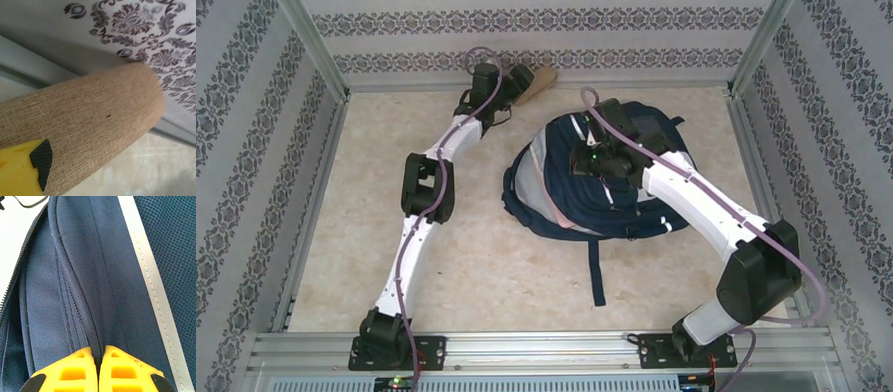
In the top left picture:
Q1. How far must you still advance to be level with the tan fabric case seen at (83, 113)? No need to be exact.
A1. 0.03 m

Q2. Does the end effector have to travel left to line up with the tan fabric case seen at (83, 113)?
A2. Yes

